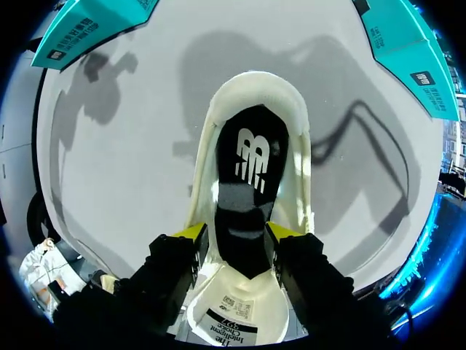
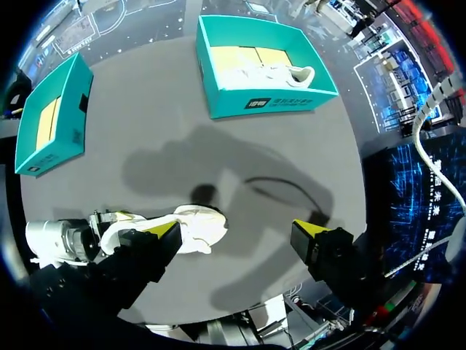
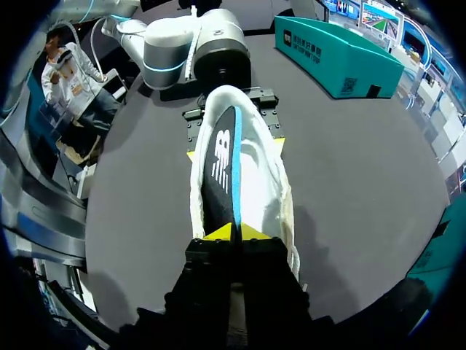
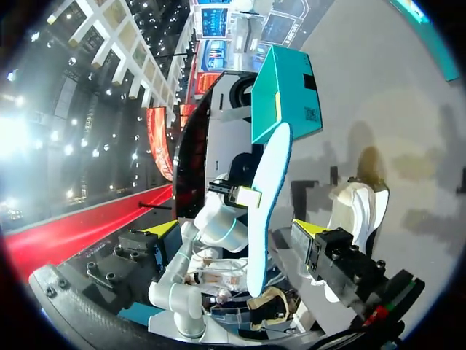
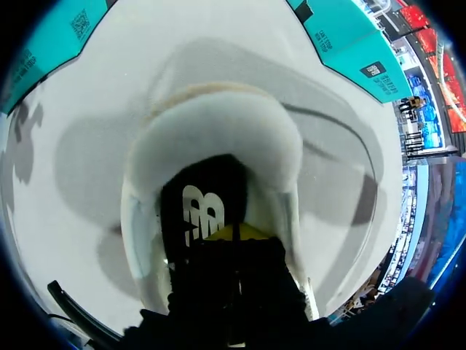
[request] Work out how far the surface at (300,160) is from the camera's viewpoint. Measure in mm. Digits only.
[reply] 166
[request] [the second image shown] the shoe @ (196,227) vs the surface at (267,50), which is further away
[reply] surface at (267,50)
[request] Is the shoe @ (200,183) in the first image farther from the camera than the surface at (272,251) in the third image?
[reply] yes
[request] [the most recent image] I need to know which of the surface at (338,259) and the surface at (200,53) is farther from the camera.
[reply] surface at (338,259)
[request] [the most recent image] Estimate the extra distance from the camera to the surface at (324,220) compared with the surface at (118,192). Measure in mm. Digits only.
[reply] 71
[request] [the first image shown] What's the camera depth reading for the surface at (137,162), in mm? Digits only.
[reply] 190
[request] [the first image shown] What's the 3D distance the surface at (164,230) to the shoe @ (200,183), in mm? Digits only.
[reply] 164
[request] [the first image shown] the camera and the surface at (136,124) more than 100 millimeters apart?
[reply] yes
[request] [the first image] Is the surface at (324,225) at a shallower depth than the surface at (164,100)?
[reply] no
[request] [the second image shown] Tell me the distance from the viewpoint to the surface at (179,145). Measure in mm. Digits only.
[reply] 365
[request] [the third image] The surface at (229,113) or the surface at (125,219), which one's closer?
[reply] surface at (229,113)
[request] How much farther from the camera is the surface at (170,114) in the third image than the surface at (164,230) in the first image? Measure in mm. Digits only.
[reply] 104
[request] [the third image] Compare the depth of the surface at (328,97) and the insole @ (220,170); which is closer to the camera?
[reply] insole @ (220,170)
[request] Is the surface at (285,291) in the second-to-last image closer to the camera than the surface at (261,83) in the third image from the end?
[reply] no
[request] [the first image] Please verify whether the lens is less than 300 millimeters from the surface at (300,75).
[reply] yes
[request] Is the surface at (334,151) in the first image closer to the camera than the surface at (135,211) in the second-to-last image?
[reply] yes
